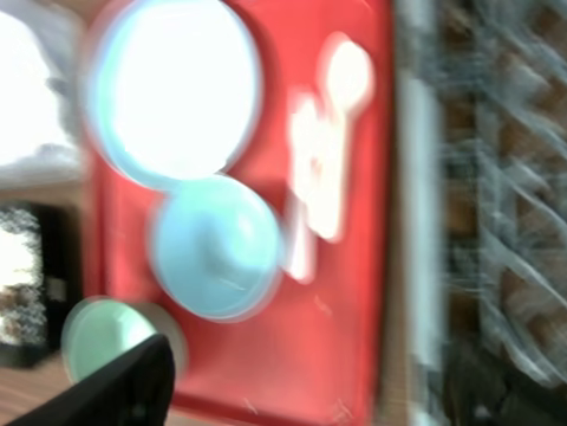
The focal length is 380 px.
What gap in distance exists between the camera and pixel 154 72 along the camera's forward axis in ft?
1.269

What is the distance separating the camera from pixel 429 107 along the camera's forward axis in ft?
0.933

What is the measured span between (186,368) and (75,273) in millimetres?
172

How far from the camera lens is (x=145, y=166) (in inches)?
15.56

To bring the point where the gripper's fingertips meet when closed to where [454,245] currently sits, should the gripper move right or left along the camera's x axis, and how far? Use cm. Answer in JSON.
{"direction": "right", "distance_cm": 12.6}

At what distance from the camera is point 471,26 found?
0.271 meters

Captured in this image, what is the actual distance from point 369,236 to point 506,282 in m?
0.108

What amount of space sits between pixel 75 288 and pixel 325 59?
364 millimetres

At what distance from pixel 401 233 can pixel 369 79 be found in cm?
12.5

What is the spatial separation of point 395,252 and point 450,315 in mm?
64

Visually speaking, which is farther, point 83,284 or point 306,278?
point 83,284

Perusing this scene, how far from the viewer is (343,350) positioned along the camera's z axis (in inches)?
12.91

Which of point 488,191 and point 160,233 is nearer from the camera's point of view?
point 488,191

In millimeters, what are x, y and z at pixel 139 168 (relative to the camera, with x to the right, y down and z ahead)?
(-143, -45, 395)

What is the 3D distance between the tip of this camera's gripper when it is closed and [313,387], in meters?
0.275

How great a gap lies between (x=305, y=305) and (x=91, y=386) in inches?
11.08

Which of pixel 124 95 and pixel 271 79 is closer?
pixel 271 79

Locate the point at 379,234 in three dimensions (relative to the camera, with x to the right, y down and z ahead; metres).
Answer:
(0.079, 0.018, 0.307)

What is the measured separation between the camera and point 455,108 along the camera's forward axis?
0.278m

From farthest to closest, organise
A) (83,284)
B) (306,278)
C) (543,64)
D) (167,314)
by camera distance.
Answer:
(83,284) → (167,314) → (306,278) → (543,64)

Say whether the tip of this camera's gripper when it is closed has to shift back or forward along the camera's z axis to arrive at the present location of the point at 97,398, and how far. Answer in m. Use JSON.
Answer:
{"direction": "back", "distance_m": 0.029}

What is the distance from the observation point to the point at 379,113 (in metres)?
0.294

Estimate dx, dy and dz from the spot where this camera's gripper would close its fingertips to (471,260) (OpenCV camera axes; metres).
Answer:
(0.137, 0.002, 0.188)

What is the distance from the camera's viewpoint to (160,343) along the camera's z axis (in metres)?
0.090

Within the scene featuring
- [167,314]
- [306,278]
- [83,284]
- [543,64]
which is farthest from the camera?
[83,284]

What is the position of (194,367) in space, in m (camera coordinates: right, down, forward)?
(-0.088, 0.154, 0.389)

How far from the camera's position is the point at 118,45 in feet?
1.293
